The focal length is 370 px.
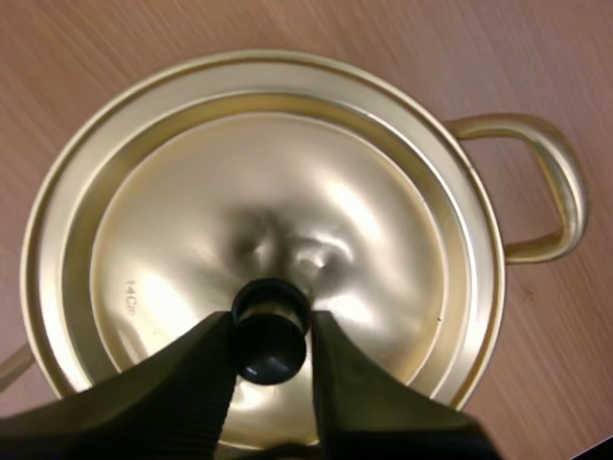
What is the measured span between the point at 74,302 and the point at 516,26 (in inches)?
9.09

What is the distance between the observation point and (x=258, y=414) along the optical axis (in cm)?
14.3

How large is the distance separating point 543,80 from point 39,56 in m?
0.247

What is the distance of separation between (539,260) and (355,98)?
81 mm

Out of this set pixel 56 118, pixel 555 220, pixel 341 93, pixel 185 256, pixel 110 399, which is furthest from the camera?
pixel 555 220

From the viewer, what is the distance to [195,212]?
0.132 metres

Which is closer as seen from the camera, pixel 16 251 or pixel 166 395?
pixel 166 395

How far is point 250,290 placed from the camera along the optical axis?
0.424ft

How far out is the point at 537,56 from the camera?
0.187 meters

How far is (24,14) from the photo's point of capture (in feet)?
0.555

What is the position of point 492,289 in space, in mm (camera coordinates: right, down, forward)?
(62, 21, 128)

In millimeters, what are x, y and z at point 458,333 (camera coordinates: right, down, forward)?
(52, 37, 133)

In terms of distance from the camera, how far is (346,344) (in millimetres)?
94

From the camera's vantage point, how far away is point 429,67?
0.185 meters

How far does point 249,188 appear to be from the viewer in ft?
0.427

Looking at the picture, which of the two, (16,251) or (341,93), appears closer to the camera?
(341,93)

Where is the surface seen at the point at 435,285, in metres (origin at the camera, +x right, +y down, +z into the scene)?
(0.044, 0.020, 0.134)

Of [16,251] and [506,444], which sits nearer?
[16,251]

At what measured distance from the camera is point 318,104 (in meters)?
0.118

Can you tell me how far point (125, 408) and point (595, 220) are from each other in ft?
0.796

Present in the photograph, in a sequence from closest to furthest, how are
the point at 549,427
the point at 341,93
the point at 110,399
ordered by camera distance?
1. the point at 110,399
2. the point at 341,93
3. the point at 549,427

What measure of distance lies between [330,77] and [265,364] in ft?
0.290

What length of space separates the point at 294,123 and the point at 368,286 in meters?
0.063
